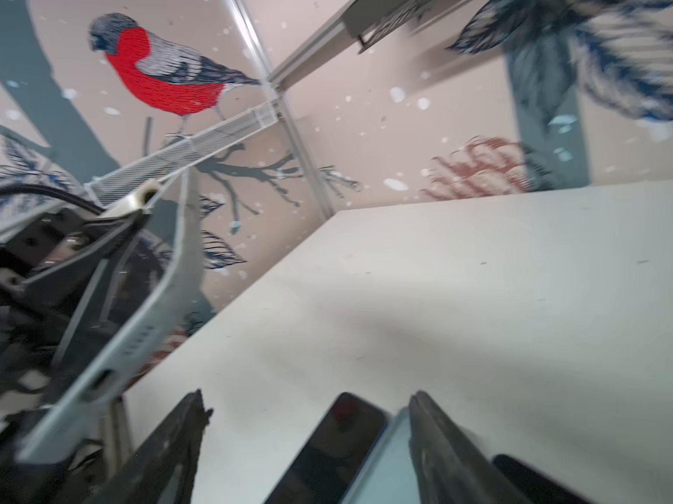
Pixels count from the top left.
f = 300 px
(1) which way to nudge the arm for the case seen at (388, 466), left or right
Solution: right
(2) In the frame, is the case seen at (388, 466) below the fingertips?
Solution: yes
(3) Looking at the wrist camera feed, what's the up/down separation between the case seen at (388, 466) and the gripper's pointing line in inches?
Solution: down by 8
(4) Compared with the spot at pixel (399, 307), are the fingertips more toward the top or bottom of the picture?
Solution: bottom
